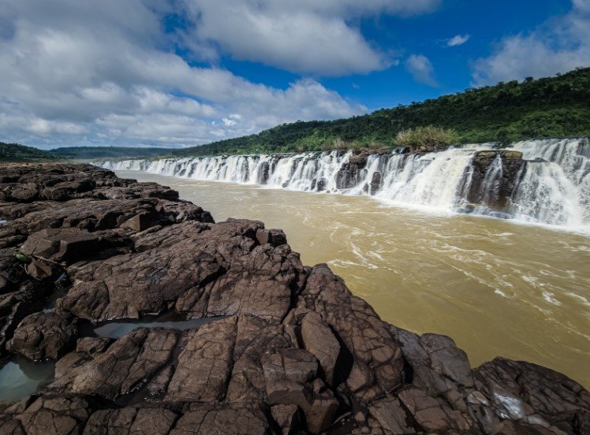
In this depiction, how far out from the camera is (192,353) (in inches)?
139

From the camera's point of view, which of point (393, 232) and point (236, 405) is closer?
point (236, 405)

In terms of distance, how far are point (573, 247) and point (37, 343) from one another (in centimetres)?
1605

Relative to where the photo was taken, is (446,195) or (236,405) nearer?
(236,405)

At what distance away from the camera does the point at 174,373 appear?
3301 mm

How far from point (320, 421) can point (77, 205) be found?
11139 millimetres

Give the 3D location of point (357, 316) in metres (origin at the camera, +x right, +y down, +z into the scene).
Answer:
(1.09, 1.72, 4.37)

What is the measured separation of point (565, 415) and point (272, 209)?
15832mm

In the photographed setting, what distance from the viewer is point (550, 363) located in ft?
14.6

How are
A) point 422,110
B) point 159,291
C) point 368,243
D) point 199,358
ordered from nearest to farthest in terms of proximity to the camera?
1. point 199,358
2. point 159,291
3. point 368,243
4. point 422,110

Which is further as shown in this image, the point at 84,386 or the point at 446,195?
the point at 446,195

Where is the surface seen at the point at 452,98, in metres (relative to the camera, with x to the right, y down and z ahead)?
(30.95, -23.35, 49.53)

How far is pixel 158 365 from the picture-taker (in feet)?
11.3

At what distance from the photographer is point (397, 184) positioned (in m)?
20.5

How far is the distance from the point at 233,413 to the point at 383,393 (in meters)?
1.96

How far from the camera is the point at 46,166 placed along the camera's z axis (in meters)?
25.9

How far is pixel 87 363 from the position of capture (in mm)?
3334

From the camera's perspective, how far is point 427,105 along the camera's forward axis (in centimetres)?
5494

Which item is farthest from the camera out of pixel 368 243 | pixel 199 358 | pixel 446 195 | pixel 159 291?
pixel 446 195

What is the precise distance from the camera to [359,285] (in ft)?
22.9

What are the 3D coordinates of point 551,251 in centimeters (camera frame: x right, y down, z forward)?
(977, 131, 958)

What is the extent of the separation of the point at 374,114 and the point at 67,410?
238 feet

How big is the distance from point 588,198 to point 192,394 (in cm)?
1903
